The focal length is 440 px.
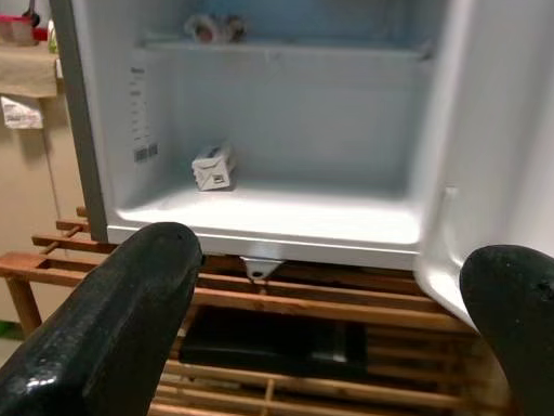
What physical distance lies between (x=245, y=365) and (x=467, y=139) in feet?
1.190

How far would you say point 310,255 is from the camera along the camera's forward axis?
0.459 metres

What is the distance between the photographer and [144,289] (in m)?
0.074

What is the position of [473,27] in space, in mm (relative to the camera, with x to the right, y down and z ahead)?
(150, -137, 327)

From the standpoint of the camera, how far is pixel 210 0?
65.7cm

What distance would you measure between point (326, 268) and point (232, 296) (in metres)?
0.104

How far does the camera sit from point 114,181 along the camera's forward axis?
1.582 ft

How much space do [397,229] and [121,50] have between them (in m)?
0.358

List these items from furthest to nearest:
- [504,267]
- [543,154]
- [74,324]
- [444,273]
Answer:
[444,273] → [543,154] → [504,267] → [74,324]

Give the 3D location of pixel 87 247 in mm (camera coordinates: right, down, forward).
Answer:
(-212, 44, 497)

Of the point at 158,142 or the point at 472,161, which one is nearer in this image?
the point at 472,161

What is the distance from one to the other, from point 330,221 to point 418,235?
0.102 meters

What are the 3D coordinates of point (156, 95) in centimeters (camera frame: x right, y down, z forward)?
(-14.8, -13.8, 54.9)

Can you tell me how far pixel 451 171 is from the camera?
363 mm

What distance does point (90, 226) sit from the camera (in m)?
0.494

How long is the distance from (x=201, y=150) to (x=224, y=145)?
0.108 feet

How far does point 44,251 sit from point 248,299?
245 millimetres

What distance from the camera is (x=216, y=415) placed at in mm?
554

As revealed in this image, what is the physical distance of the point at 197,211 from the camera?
0.519 meters

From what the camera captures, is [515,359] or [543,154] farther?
[543,154]

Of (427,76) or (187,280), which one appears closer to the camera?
(187,280)

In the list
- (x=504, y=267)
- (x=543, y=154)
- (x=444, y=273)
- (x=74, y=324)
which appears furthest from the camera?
(x=444, y=273)

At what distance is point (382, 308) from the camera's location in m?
0.421
